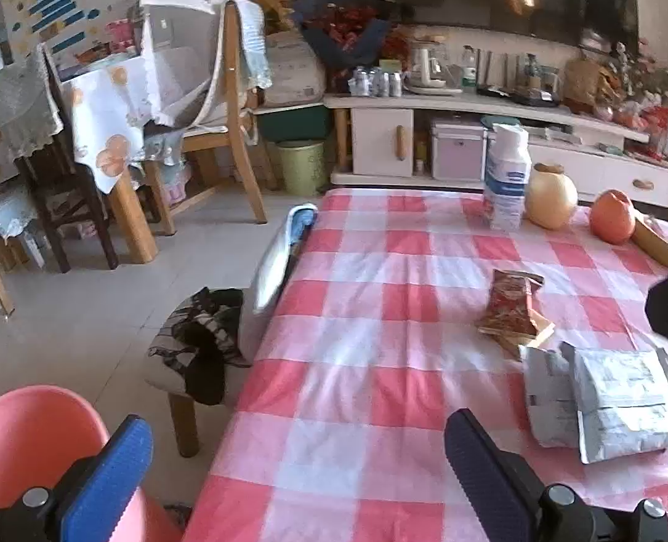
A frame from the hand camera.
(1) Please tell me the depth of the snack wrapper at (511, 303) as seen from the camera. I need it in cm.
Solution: 30.9 centimeters
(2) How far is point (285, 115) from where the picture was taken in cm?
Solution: 150.4 centimeters
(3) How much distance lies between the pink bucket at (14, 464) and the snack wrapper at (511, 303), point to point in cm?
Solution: 48.6 centimeters
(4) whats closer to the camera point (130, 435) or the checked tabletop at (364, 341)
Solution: Point (130, 435)
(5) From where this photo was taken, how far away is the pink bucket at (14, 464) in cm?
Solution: 22.0 centimeters
